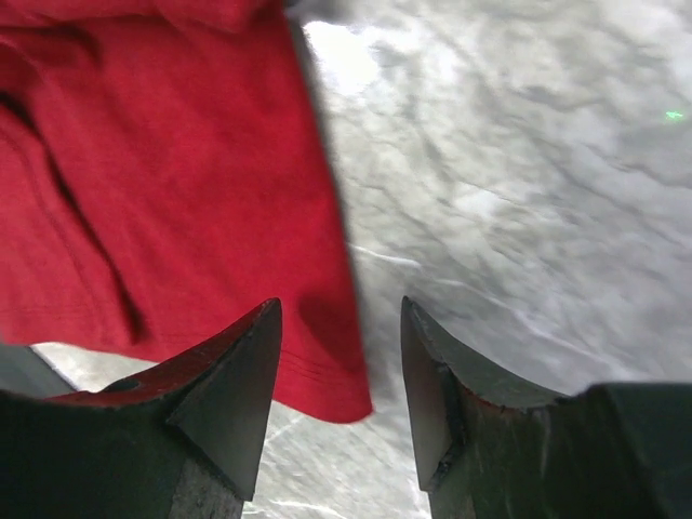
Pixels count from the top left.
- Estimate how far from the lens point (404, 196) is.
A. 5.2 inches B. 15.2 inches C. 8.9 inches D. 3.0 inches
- A
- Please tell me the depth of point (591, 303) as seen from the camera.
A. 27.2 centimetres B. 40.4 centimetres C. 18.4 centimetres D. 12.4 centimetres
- D
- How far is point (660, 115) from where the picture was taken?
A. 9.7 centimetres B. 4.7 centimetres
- A
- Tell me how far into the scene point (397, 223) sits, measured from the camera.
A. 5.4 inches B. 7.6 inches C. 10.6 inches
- A
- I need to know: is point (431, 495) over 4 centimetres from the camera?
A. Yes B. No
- A
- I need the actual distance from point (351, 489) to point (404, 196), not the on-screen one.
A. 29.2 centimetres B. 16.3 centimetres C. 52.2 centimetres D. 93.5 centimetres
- B
